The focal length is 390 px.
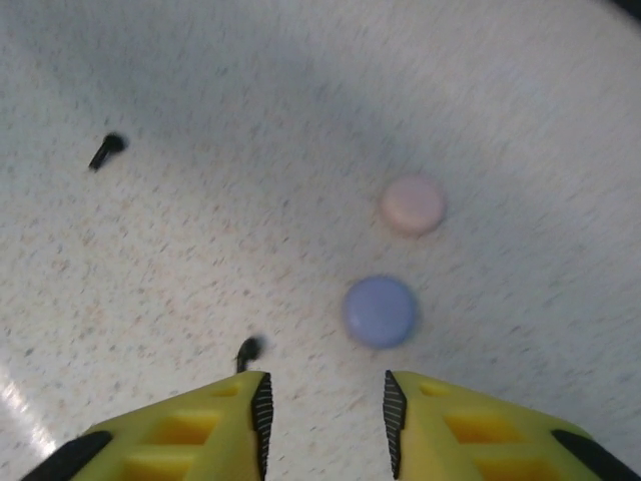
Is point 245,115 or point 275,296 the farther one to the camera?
point 245,115

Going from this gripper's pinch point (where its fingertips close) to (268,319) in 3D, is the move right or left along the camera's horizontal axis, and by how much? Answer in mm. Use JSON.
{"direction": "left", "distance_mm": 38}

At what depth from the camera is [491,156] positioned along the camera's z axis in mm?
343

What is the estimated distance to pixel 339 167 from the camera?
12.52 inches

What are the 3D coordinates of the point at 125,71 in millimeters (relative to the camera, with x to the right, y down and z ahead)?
(-164, -144, 324)

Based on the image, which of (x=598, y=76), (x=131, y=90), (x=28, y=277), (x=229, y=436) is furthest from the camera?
(x=598, y=76)

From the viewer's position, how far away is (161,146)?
304mm

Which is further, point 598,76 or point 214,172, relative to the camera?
point 598,76

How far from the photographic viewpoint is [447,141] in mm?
342

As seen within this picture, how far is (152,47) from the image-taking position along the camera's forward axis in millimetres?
337

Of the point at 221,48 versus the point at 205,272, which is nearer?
the point at 205,272

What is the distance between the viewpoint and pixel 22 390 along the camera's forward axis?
0.233m

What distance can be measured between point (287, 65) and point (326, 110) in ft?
0.188

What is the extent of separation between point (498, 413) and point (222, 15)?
398 millimetres

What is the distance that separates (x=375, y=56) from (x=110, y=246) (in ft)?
0.924

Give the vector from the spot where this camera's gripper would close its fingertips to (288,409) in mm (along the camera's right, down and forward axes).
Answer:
(-22, 71, 157)

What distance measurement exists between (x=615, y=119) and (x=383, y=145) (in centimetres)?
24.4

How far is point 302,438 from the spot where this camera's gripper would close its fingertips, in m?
0.176

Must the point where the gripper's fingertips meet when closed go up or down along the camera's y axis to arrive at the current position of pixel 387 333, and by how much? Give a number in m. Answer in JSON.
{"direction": "down", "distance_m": 0.023}

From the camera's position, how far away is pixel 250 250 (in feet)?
0.932

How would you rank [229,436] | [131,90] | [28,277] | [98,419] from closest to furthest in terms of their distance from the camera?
[229,436] → [98,419] → [28,277] → [131,90]

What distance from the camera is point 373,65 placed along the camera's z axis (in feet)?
1.189

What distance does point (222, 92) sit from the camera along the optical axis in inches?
12.97

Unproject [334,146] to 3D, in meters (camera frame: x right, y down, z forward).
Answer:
(0.010, -0.081, 0.325)

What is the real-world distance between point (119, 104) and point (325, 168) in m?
0.173

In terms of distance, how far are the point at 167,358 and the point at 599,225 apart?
0.358 metres

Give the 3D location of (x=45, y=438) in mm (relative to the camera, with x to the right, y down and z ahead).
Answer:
(-161, 113, 226)
